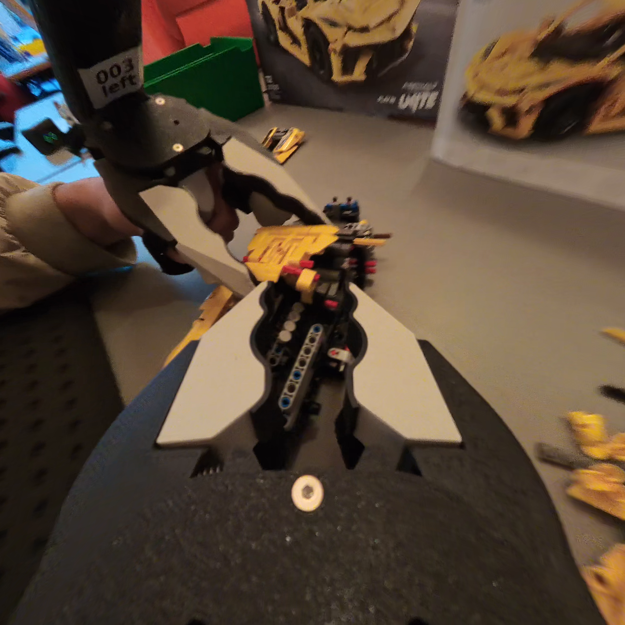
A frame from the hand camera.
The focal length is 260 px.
Which object has the greater depth, the point at [72, 487] or the point at [412, 395]?
the point at [72, 487]
the depth at the point at [615, 599]?
105 mm
how far away is the point at [200, 492] from the camera in this shot
50 mm
is the point at [605, 565] behind the point at [551, 249] depth-wise
nope
Range to the point at [233, 40]?
532 mm
how far apart the point at [412, 395] and the point at [551, 249]
234 mm
I need the actual distance from the point at [200, 492] to the point at [72, 487], not the on-screen one.
191 mm
